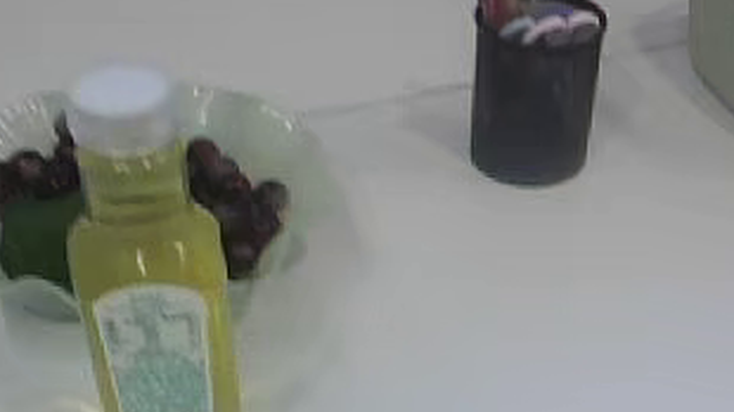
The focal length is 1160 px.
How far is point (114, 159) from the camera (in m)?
0.441
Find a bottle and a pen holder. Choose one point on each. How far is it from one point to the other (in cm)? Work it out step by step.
Bottle: pixel (147, 256), depth ~ 46.9 cm
Pen holder: pixel (531, 95), depth ~ 71.2 cm
Difference across the image ~ 20.0 cm
Depth difference = 71.2 - 46.9 = 24.3 cm
Straight-line distance = sqrt(difference across the image**2 + depth difference**2) = sqrt(20.0**2 + 24.3**2) = 31.5 cm
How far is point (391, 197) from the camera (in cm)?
74.2
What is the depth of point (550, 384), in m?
0.625
